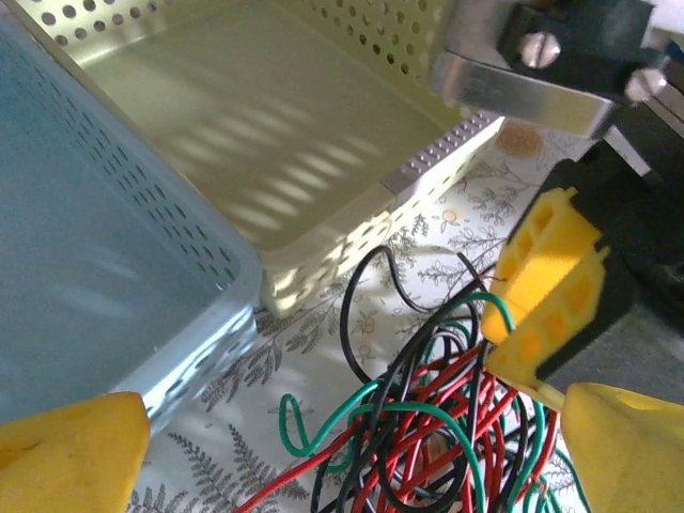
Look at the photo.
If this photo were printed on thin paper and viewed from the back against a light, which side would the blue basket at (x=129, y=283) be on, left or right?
right
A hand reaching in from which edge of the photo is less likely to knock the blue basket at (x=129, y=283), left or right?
right
